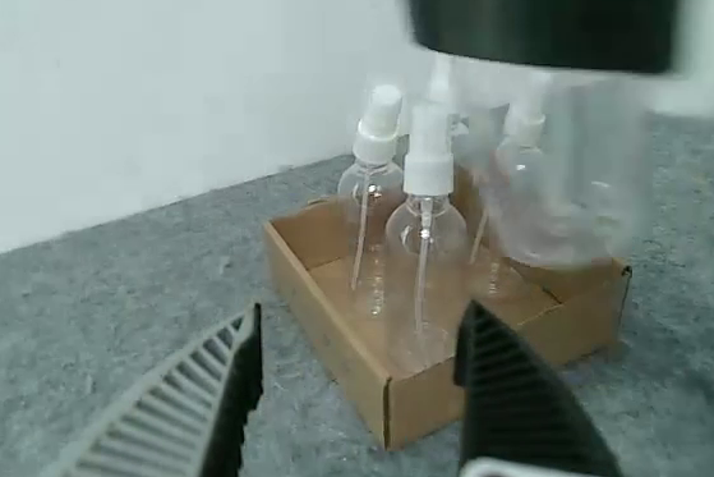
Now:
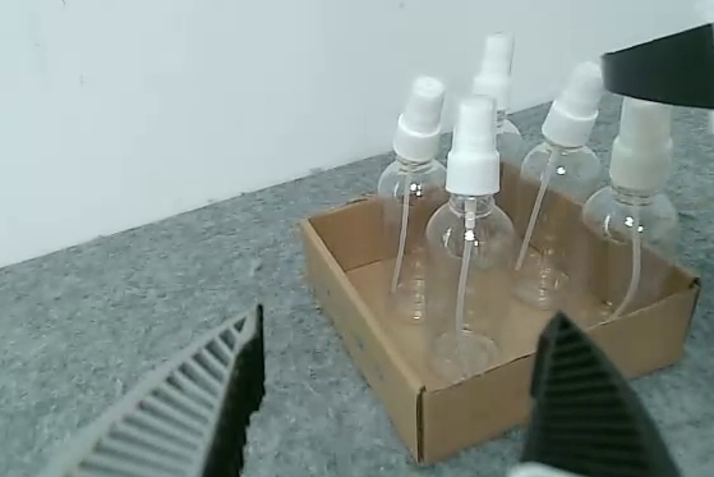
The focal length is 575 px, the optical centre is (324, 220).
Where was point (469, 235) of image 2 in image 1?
[425, 233]
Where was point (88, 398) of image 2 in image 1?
[59, 394]
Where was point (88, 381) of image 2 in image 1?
[59, 378]
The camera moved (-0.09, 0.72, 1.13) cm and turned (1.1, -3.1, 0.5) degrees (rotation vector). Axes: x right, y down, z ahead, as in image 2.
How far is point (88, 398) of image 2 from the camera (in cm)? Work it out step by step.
In image 1: (59, 394)
Lens distortion: small
With the camera's turn undone = (59, 394) rotated by (-1.1, 3.1, -0.5) degrees = (96, 404)
Shift in x = 96 - 88 = 8 px, too small to triangulate
Depth by eye ≈ 32.4 cm
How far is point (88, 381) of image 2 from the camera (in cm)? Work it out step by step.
In image 1: (59, 378)
Lens distortion: small
With the camera's turn undone = (59, 378) rotated by (-1.1, 3.1, -0.5) degrees = (96, 388)
Shift in x = 96 - 88 = 8 px, too small to triangulate
Depth by eye ≈ 33.4 cm
